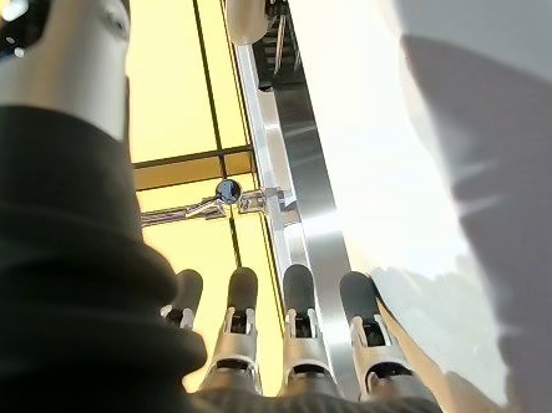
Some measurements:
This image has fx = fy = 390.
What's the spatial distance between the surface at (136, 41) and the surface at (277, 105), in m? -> 0.402m
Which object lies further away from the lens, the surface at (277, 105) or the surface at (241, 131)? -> The surface at (241, 131)
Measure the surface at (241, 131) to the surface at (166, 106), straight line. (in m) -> 0.166m
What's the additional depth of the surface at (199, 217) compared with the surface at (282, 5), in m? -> 0.143m
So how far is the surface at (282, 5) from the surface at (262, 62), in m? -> 0.162m
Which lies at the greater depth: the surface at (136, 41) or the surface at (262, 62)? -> The surface at (136, 41)
